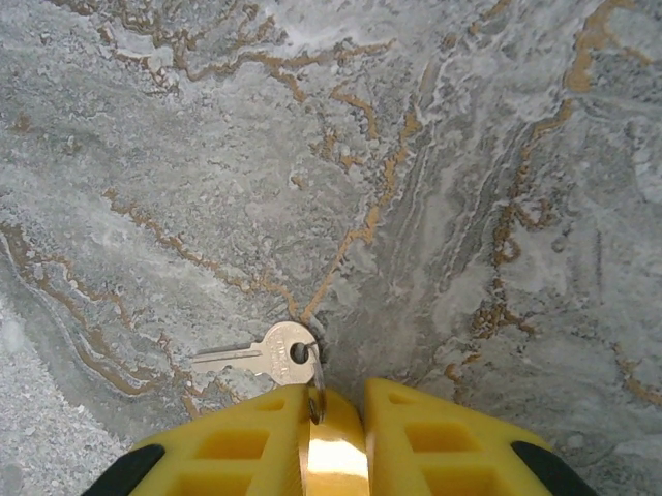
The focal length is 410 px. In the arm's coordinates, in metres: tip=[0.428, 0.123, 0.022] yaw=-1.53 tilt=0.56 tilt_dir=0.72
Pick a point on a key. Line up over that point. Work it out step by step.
Key: at (267, 357)
Where the gripper would land: (341, 396)
Error right in the picture ≈ -0.021 m
Error up in the picture ≈ 0.007 m
Picture right, in the arm's axes = (cos(yaw), sin(yaw)) = (cos(-1.53), sin(-1.53)) = (0.041, -0.999)
Picture up, in the arm's axes = (-sin(yaw), cos(yaw)) = (0.999, 0.041)
Move = error right × picture right + error up × picture up = -0.021 × (0.041, -0.999) + 0.007 × (0.999, 0.041) = (0.006, 0.021) m
New position = tip + move = (0.428, 0.123) + (0.006, 0.021) = (0.434, 0.144) m
Length of the move = √(0.006² + 0.021²) = 0.022 m
Lined up to begin with (within 0.02 m)? 0.022 ≥ 0.02, so no
